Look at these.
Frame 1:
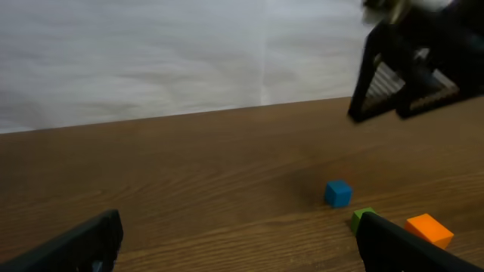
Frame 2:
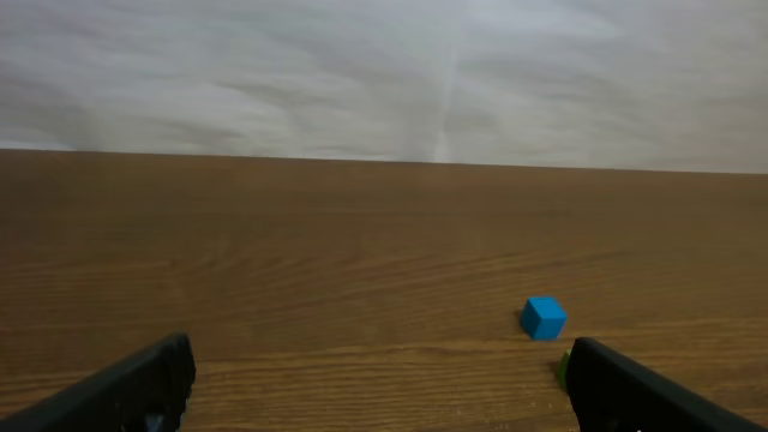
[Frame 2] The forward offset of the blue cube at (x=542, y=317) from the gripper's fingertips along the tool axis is 20.1 cm.
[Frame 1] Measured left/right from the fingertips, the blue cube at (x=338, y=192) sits 12.9 cm right.
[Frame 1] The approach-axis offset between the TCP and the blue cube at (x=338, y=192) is 20.9 cm.
